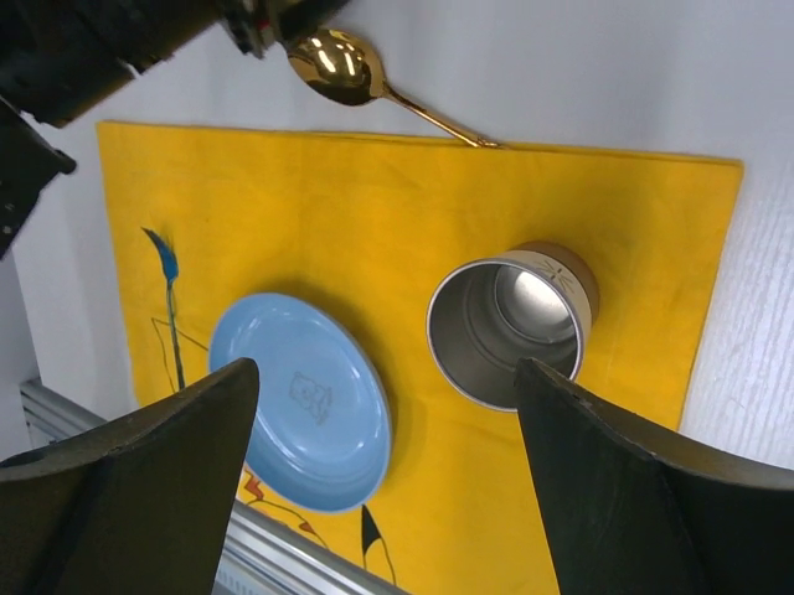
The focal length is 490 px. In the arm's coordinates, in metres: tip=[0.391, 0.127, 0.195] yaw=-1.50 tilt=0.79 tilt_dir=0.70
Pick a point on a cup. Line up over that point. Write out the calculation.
Cup: at (509, 329)
Going straight down, the gripper lands at: (534, 270)
Offset right in the image ≈ -0.012 m
Offset up in the image ≈ -0.038 m
Image right, in the arm's axes = (cos(yaw), sin(yaw)) = (cos(-1.50), sin(-1.50)) = (0.071, -0.997)
Image up, in the arm's axes = (-sin(yaw), cos(yaw)) = (0.997, 0.071)
Move = offset right × image right + offset up × image up = -0.012 × (0.071, -0.997) + (-0.038) × (0.997, 0.071) = (-0.039, 0.009) m
Target = tip + move = (0.391, 0.127) + (-0.039, 0.009) = (0.352, 0.136) m
Distance to move = √((-0.039)² + 0.009²) = 0.040 m
Already lined up (within 0.02 m)? 0.040 ≥ 0.02, so no
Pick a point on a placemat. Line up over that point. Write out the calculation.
Placemat: at (372, 211)
Going straight down, the gripper lands at: (534, 270)
Offset right in the image ≈ -0.116 m
Offset up in the image ≈ 0.030 m
Image right, in the arm's axes = (cos(yaw), sin(yaw)) = (cos(-1.50), sin(-1.50)) = (0.071, -0.997)
Image up, in the arm's axes = (-sin(yaw), cos(yaw)) = (0.997, 0.071)
Move = offset right × image right + offset up × image up = -0.116 × (0.071, -0.997) + 0.030 × (0.997, 0.071) = (0.022, 0.118) m
Target = tip + move = (0.391, 0.127) + (0.022, 0.118) = (0.413, 0.245) m
Distance to move = √(0.022² + 0.118²) = 0.120 m
Already lined up (within 0.02 m)? 0.120 ≥ 0.02, so no
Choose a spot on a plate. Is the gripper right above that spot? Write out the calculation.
Plate: at (298, 415)
Going straight down, the gripper lands at: (534, 270)
Offset right in the image ≈ -0.202 m
Offset up in the image ≈ -0.156 m
Image right, in the arm's axes = (cos(yaw), sin(yaw)) = (cos(-1.50), sin(-1.50)) = (0.071, -0.997)
Image up, in the arm's axes = (-sin(yaw), cos(yaw)) = (0.997, 0.071)
Move = offset right × image right + offset up × image up = -0.202 × (0.071, -0.997) + (-0.156) × (0.997, 0.071) = (-0.170, 0.190) m
Target = tip + move = (0.391, 0.127) + (-0.170, 0.190) = (0.221, 0.317) m
Distance to move = √((-0.170)² + 0.190²) = 0.255 m
Lined up (within 0.02 m)? 0.255 ≥ 0.02, so no
